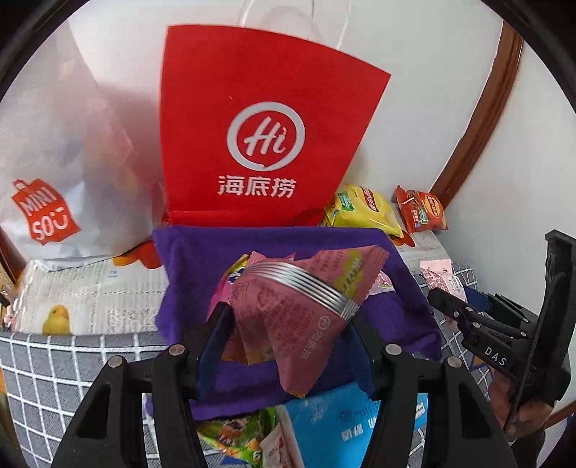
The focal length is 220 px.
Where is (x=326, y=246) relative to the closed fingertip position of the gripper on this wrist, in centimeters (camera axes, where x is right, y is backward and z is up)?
(6.5, -20.3, 4.1)

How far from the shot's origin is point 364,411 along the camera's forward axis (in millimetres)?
148

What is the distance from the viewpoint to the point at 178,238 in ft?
0.805

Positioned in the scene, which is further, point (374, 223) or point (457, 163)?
point (457, 163)

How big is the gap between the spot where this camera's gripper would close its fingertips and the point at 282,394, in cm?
10.2

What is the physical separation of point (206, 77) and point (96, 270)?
26.9 cm

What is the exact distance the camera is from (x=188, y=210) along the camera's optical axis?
0.261m

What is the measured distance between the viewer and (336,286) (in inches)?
3.63

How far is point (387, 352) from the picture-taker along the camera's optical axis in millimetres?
70

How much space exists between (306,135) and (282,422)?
0.285 m

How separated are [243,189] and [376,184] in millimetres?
359

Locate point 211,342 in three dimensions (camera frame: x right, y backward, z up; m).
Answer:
(-0.029, -0.079, -0.037)

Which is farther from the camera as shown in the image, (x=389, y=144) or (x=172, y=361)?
(x=389, y=144)

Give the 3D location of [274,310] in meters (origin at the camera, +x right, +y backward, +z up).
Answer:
(-0.004, -0.090, -0.025)

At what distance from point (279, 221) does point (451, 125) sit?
53.1 cm

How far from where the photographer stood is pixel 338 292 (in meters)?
0.091

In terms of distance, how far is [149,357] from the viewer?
176mm

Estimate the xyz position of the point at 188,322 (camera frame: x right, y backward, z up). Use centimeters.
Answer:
(-9.5, -19.6, -7.2)

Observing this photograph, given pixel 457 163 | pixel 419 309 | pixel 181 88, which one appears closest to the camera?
pixel 181 88

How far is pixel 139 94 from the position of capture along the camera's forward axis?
198 mm

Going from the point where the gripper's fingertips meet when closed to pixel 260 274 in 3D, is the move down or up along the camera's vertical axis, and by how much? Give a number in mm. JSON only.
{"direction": "up", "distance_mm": 24}

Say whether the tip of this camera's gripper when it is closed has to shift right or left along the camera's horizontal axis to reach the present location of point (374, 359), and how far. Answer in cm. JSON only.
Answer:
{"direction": "right", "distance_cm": 3.3}

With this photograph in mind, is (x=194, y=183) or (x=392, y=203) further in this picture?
(x=392, y=203)

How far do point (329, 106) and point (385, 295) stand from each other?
26.9 centimetres

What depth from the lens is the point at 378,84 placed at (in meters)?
0.174

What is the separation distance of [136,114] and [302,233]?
1.000 feet

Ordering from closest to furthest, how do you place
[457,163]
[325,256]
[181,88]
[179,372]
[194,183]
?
[179,372] → [325,256] → [181,88] → [194,183] → [457,163]
